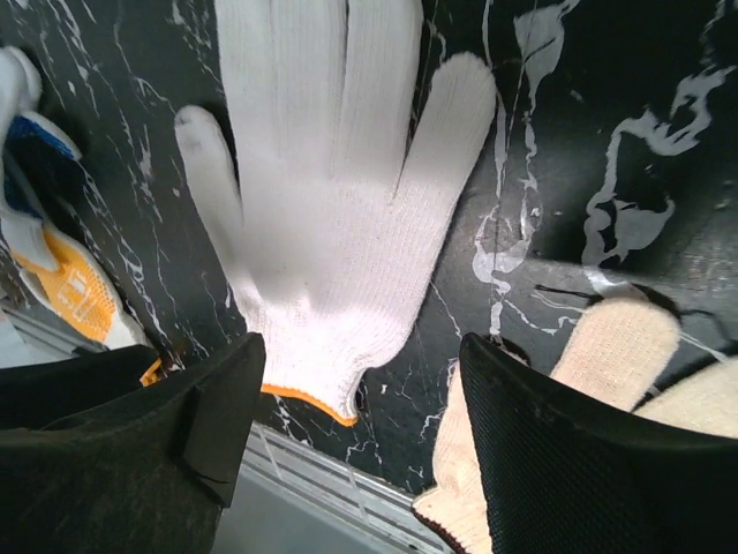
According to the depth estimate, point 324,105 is 17.0 centimeters from the camera.
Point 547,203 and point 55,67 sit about 28.8 centimeters from each other.
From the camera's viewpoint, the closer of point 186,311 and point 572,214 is point 572,214.
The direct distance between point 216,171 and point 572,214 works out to 16.3 centimeters.
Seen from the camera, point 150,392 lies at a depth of 9.1 centimeters.
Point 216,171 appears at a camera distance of 22.2 centimeters.
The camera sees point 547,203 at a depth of 14.8 centimeters.
